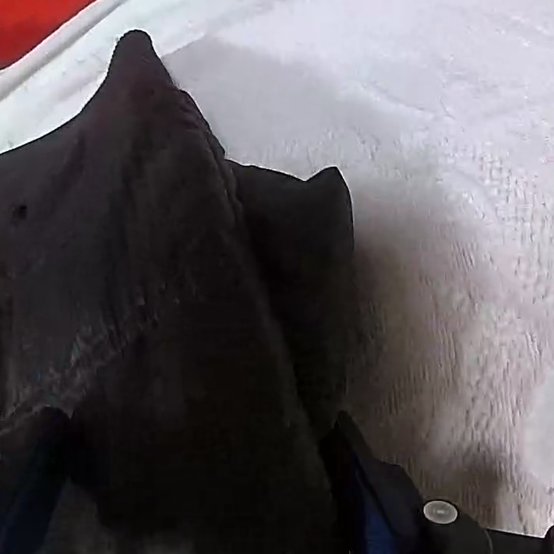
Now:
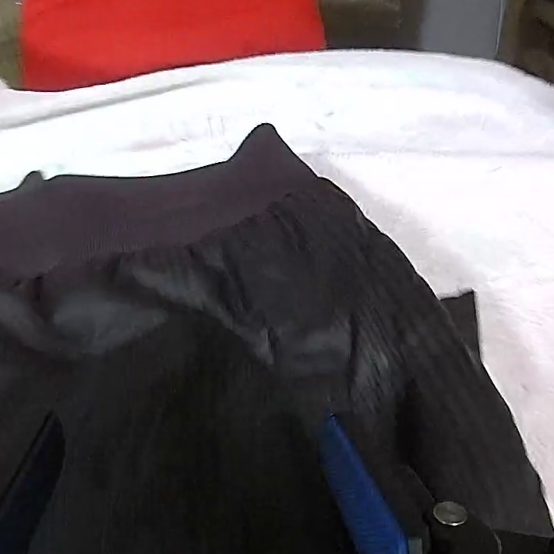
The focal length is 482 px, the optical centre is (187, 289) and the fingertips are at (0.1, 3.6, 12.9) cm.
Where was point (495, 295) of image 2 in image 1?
[430, 151]
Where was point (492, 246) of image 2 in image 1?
[430, 74]
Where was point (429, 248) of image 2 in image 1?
[337, 106]
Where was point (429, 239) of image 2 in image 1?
[339, 92]
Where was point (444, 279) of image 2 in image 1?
[352, 146]
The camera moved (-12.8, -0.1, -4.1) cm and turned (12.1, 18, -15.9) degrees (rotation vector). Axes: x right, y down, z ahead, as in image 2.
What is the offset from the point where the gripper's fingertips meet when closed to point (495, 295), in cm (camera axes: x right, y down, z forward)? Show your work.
Same point in image 1: (430, 151)
Lens distortion: too large to triangulate
Estimated depth: about 22.1 cm
Right of the camera: about 16.6 cm
Down from the camera: about 0.3 cm
Offset = (right, down, depth) - fingertips = (16.6, 0.3, 22.1) - (0.1, 3.6, 12.9) = (16.5, -3.3, 9.2) cm
Between the fingers? no
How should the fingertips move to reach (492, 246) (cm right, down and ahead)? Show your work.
Same point in image 1: (430, 74)
Lens distortion: too large to triangulate
Estimated depth: about 24.3 cm
Right of the camera: about 18.1 cm
Down from the camera: about -2.6 cm
Offset = (right, down, depth) - fingertips = (18.1, -2.6, 24.3) - (0.1, 3.6, 12.9) = (18.0, -6.2, 11.4) cm
Between the fingers? no
